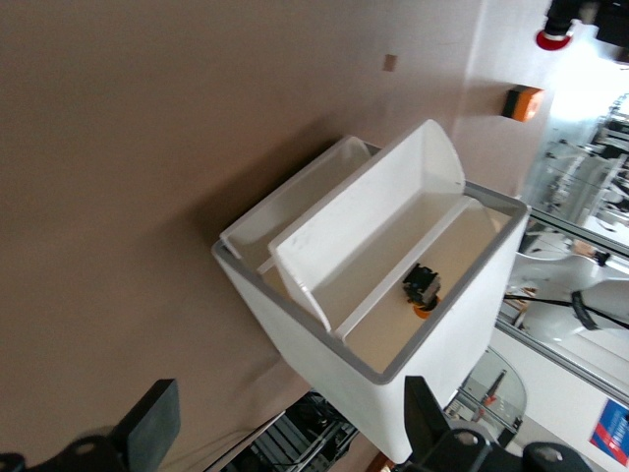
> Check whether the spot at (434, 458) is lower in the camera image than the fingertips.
Yes.
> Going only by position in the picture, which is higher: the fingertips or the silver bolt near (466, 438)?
The fingertips are higher in the picture.
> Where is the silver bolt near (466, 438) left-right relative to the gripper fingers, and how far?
51 millimetres right, more or less.
